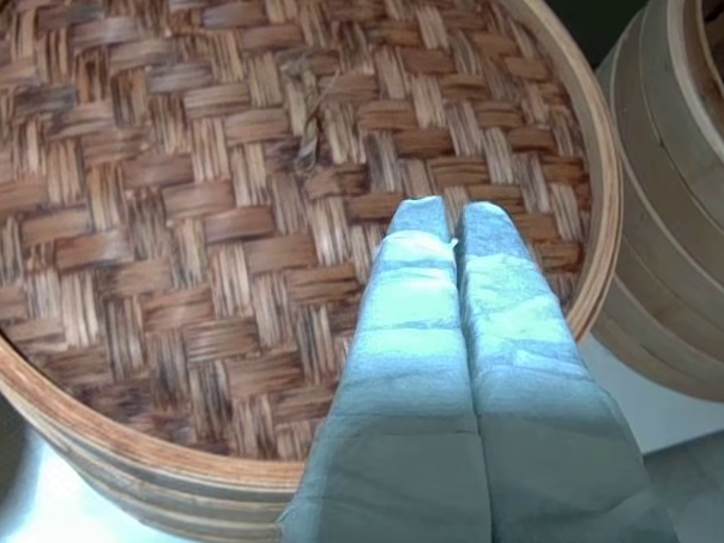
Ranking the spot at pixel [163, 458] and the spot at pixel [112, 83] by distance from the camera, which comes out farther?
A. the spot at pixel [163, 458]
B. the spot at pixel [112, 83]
B
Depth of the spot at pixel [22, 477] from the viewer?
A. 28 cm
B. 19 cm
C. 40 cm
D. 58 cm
C
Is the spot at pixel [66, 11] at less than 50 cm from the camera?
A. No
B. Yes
B
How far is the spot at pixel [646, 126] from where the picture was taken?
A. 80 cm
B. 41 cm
B
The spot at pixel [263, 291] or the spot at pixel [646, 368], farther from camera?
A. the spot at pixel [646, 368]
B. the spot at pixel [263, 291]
A
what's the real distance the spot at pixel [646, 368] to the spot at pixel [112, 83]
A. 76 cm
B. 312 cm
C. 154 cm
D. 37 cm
D
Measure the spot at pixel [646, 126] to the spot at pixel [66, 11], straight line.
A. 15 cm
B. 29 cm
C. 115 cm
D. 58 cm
B
